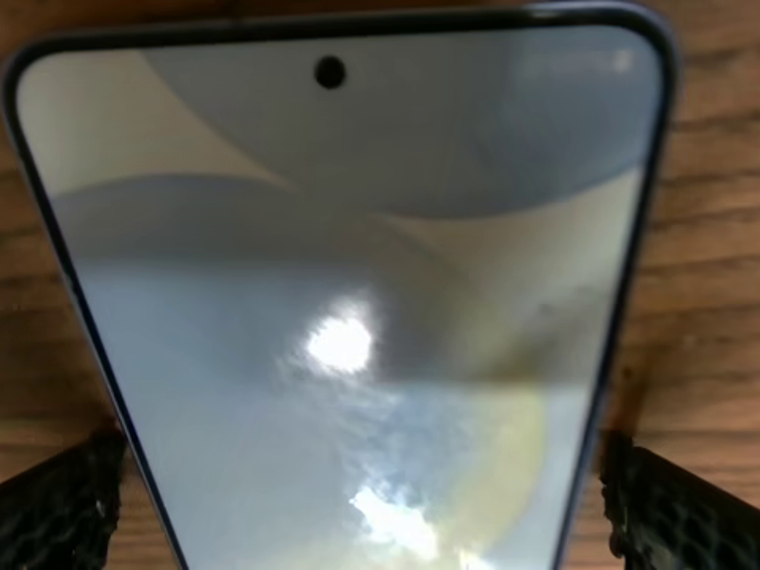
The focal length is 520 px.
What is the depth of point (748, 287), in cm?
7.8
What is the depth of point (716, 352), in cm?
8.4
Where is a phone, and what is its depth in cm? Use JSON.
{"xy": [341, 190], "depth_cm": 6.4}
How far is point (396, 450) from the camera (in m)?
0.086
